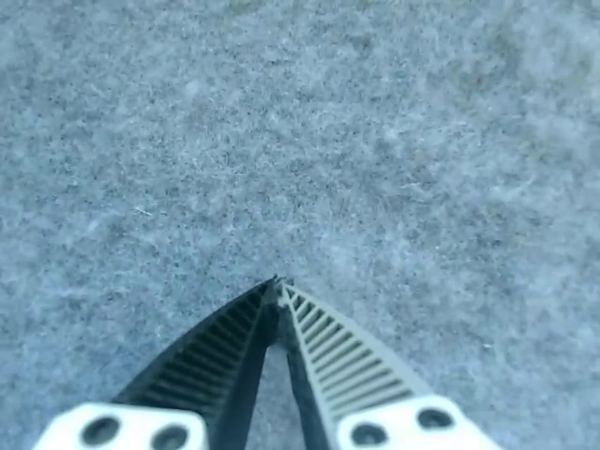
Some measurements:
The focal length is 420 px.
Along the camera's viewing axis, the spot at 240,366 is 95 mm out.
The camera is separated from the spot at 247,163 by 143 mm.
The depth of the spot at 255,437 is 135 mm.
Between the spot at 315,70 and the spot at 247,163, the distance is 39 mm.
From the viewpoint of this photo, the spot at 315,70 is 144 mm away.
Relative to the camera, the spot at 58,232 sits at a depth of 147 mm.
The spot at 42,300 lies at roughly 146 mm from the camera.
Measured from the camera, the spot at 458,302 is 133 mm away.
